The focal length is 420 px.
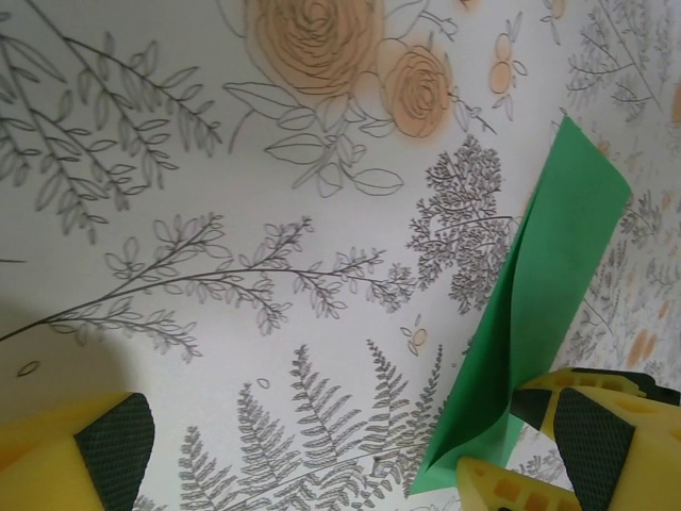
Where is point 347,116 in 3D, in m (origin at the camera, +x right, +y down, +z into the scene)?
(0.001, -0.039, 0.116)

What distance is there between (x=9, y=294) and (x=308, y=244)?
68 mm

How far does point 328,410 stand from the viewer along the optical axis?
0.144m

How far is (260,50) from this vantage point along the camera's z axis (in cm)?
9.6

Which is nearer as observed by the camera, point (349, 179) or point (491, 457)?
point (349, 179)

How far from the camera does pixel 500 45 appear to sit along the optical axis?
0.147m

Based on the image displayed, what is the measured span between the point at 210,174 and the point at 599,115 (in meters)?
0.200

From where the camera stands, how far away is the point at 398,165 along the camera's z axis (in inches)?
5.21

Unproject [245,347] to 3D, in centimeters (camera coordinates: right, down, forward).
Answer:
(-2.8, 2.6, 11.6)

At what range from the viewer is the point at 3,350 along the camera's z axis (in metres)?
0.081

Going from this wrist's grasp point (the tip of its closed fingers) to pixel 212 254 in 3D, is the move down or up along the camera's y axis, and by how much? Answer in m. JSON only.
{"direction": "up", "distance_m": 0.035}

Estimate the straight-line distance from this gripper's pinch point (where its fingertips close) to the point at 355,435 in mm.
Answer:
72

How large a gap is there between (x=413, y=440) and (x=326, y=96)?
148 mm

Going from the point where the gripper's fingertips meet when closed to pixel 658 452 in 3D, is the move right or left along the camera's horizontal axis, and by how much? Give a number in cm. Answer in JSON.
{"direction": "right", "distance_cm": 4.7}

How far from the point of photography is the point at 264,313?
4.60 inches

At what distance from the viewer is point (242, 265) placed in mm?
108

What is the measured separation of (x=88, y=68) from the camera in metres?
0.078

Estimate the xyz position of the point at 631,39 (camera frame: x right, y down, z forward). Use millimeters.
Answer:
(143, -108, 205)

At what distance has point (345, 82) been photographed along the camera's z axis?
0.368 feet

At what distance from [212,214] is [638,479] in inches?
3.88

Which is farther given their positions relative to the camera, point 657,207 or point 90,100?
point 657,207

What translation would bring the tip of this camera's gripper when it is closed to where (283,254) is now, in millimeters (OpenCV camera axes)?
(-19, -35, 22)

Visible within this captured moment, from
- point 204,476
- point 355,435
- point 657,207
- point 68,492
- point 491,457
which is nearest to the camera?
point 68,492

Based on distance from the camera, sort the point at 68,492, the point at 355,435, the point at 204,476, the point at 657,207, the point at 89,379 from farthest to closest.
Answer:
the point at 657,207 → the point at 355,435 → the point at 204,476 → the point at 89,379 → the point at 68,492

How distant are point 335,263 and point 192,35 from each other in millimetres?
70

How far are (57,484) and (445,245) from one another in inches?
5.19

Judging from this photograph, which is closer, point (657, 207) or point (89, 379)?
point (89, 379)
